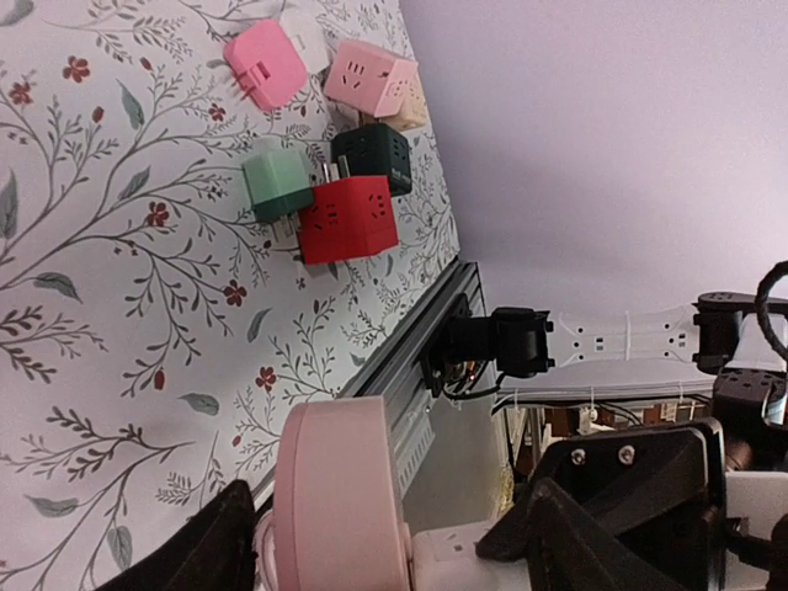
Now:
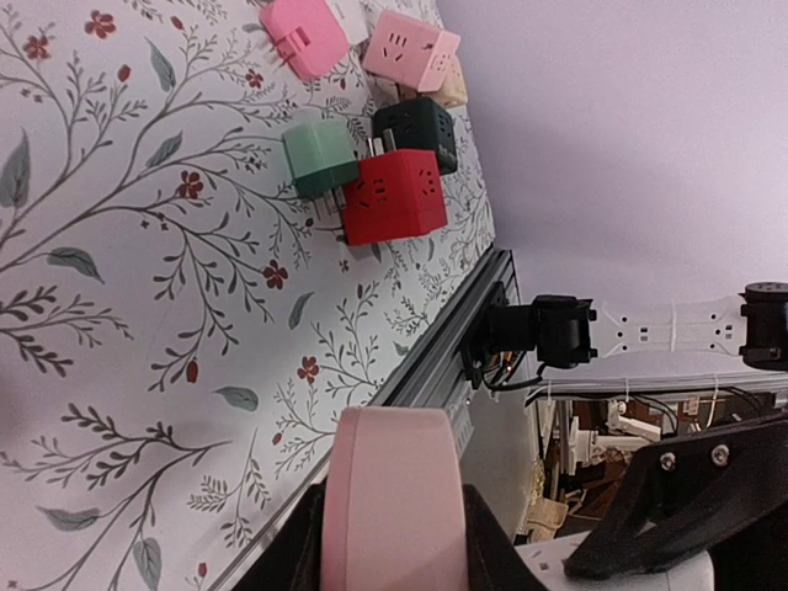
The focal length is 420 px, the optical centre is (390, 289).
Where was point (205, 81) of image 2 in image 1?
[170, 118]
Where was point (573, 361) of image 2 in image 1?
[531, 370]
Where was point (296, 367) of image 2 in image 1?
[254, 376]
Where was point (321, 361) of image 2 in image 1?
[279, 371]
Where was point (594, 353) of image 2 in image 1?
[551, 363]
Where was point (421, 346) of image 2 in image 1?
[380, 357]
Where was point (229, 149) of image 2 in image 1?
[193, 180]
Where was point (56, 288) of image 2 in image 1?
[41, 308]
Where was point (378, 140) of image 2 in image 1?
[334, 166]
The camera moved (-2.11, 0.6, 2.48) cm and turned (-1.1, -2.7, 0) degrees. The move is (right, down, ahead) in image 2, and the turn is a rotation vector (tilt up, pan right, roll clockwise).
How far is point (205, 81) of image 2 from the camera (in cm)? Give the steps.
Match in image 1: (170, 118)
Lens distortion: too large to triangulate
Estimated depth ≈ 19.6 cm
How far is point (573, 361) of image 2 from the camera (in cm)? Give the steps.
Match in image 1: (531, 370)
Lens distortion: too large to triangulate
Estimated depth ≈ 47.2 cm
